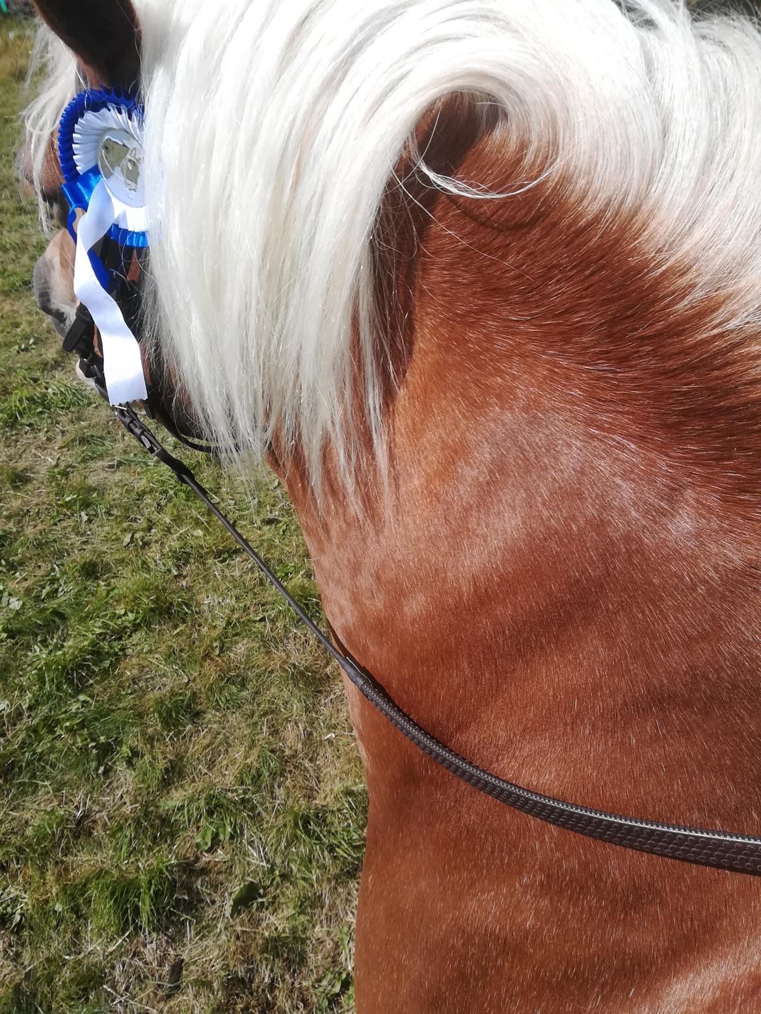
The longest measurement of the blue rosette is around 10.8 centimetres.
